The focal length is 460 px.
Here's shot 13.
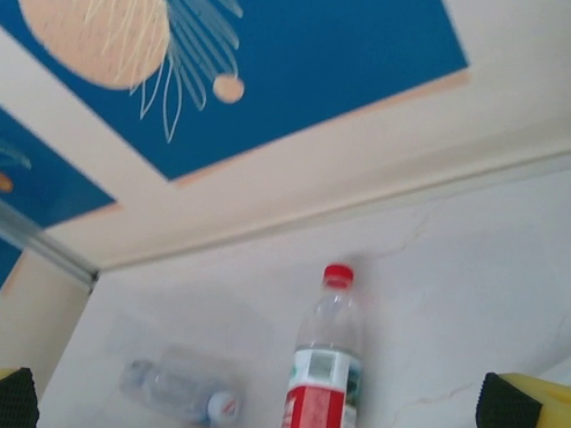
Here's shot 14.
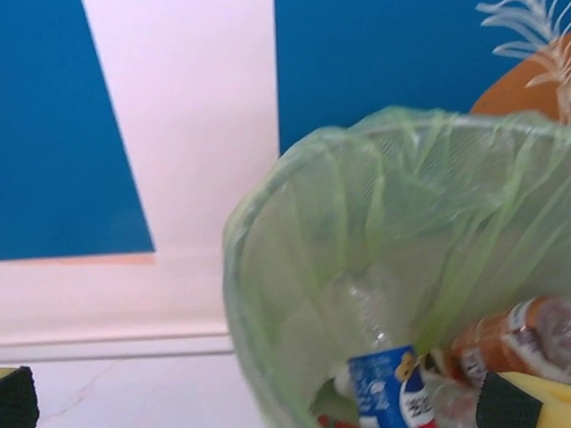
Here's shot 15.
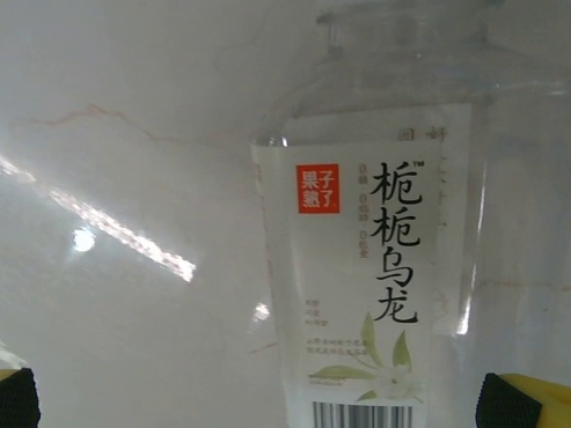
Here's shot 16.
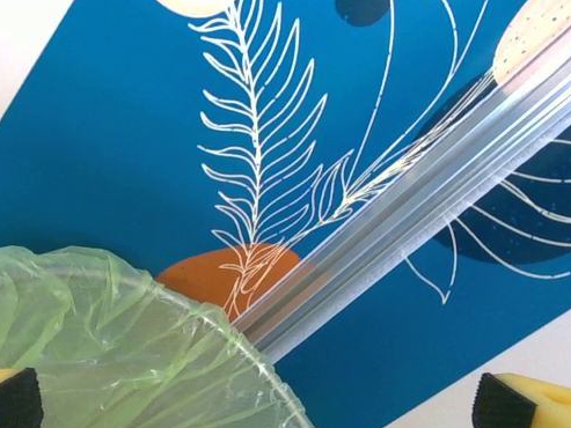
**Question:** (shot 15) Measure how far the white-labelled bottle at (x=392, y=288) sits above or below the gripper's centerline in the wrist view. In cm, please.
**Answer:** 1.4 cm up

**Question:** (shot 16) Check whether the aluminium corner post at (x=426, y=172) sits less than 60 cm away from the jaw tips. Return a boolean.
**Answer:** True

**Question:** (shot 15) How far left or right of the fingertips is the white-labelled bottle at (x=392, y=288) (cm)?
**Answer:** 3.0 cm to the right

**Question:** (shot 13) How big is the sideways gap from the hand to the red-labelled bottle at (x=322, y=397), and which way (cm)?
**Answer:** 5.9 cm to the right

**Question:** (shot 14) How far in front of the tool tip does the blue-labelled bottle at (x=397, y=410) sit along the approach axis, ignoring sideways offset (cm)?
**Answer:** 14.3 cm

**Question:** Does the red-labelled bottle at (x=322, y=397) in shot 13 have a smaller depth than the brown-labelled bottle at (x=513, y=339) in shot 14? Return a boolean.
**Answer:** False

